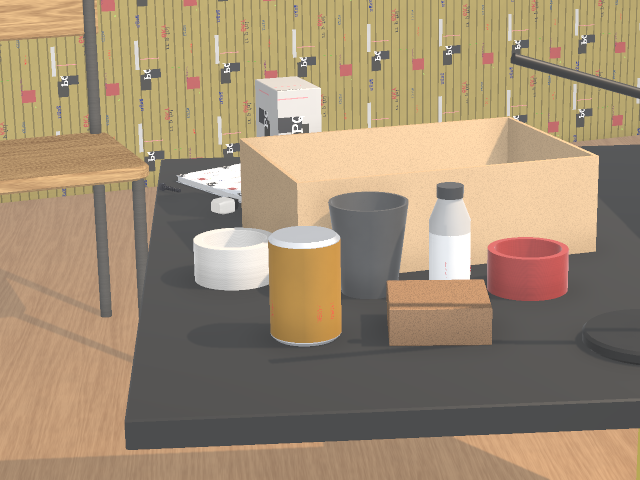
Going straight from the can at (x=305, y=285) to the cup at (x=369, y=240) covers 0.16 meters.
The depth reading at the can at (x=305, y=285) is 1.54 meters.
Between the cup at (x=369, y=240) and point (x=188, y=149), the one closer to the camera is the cup at (x=369, y=240).
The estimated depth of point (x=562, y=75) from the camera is 1.45 meters.
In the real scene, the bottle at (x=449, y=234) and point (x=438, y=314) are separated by 0.15 meters, point to point.
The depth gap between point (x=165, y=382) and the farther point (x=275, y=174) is 0.35 meters.
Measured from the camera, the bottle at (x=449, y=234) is 1.68 meters away.
